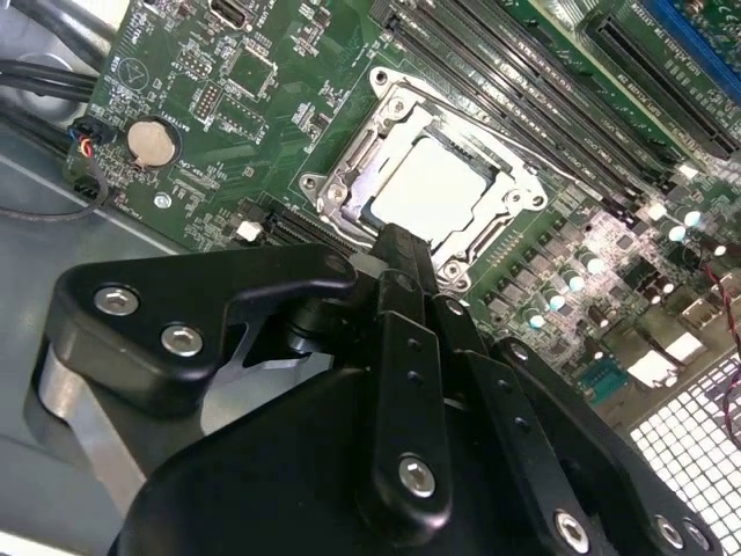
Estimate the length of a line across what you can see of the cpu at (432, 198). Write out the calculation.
Actual span ~ 4.3 cm
Endpoints: (396, 170), (466, 224)
Apparent span = sqrt((466 - 396)**2 + (224 - 170)**2) = 88 px
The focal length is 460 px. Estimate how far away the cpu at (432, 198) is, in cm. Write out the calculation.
Depth = focal length * actual span / apparent span = 460 * 4.3 / 88 = 22.5 cm
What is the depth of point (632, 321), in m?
0.257
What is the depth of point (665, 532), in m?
0.076
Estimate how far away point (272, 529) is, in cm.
5.4
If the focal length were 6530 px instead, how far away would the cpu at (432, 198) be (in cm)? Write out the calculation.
Depth = focal length * actual span / apparent span = 6530 * 4.3 / 88 = 319.1 cm
